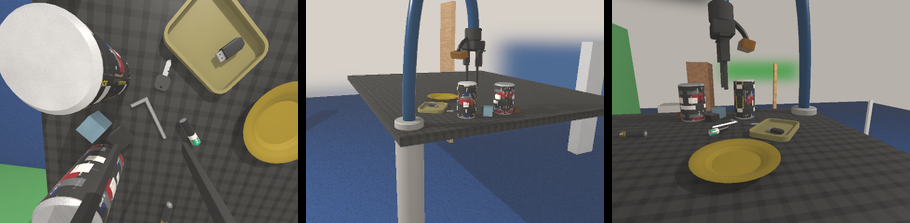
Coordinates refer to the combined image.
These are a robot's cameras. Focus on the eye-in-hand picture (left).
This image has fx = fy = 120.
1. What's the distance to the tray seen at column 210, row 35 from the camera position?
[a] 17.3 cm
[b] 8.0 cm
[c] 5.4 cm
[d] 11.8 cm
a
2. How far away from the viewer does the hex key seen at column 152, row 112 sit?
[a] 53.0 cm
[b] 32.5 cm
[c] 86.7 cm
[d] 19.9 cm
d
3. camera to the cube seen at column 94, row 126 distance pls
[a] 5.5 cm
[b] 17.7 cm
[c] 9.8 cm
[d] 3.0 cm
b
